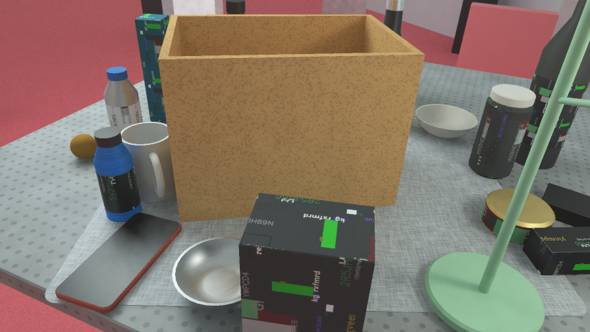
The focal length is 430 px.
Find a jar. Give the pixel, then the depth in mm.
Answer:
(501,130), 636 mm

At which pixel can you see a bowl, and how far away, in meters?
[210, 273], 0.486 meters

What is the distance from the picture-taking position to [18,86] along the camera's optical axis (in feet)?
8.131

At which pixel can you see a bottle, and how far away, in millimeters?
(122, 99), 677 millimeters

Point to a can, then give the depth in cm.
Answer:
[527, 219], 54.3 cm

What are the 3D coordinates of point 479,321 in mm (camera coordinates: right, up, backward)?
(186, -157, -432)

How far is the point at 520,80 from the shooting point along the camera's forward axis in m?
1.081

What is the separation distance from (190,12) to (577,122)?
147.0 centimetres

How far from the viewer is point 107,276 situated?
0.472 m

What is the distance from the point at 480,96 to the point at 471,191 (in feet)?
1.358

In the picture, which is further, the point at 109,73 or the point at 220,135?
the point at 109,73

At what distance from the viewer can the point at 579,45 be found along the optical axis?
12.65 inches

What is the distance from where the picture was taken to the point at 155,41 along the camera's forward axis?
2.387 feet

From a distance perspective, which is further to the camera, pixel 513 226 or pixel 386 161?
pixel 386 161

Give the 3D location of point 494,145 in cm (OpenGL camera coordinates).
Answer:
(30.3, 3.2, -65.1)

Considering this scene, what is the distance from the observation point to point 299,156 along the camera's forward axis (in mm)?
544

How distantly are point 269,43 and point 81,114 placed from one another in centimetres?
42.0

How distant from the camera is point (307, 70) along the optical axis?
0.484 meters

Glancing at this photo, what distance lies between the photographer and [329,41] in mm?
668

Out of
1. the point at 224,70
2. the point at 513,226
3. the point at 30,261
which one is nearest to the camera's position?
the point at 513,226

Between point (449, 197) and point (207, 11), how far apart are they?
1.433 meters
